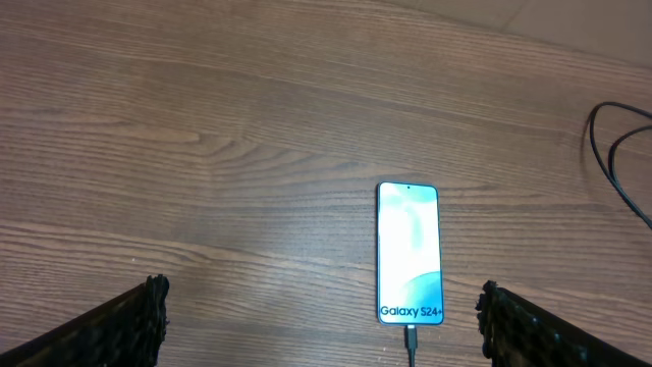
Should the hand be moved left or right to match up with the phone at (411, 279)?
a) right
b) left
a)
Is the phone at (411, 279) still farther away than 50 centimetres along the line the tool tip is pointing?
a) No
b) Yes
a)
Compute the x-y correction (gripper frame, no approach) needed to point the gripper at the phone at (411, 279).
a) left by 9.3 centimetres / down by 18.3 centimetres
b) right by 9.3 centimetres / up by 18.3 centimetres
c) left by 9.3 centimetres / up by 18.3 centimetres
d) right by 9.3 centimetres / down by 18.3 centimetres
d)
